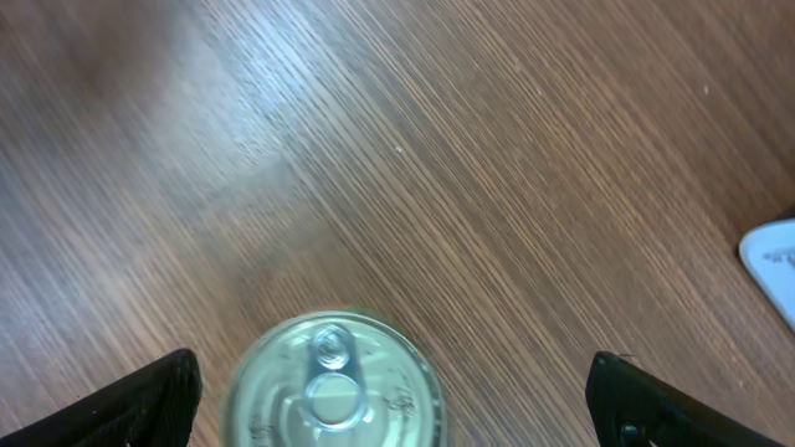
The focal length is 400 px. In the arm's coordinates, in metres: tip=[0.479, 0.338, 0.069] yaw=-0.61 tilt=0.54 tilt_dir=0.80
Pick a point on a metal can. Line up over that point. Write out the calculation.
Metal can: at (336, 383)
Spot straight below the gripper: (377, 323)
Offset right in the image: about -0.015 m
Offset up in the image: about -0.017 m
Image right, in the arm's axes = (cos(yaw), sin(yaw)) = (cos(-0.61), sin(-0.61)) = (0.820, -0.573)
Image up, in the arm's axes = (-sin(yaw), cos(yaw)) = (0.573, 0.820)
Move = offset right * image right + offset up * image up = -0.015 * (0.820, -0.573) + (-0.017) * (0.573, 0.820) = (-0.022, -0.005) m
Target = tip + move = (0.479, 0.338) + (-0.022, -0.005) = (0.457, 0.333) m
Distance to move = sqrt((-0.022)^2 + (-0.005)^2) = 0.023 m
Lined up before moving (within 0.02 m)? 0.023 >= 0.02, so no
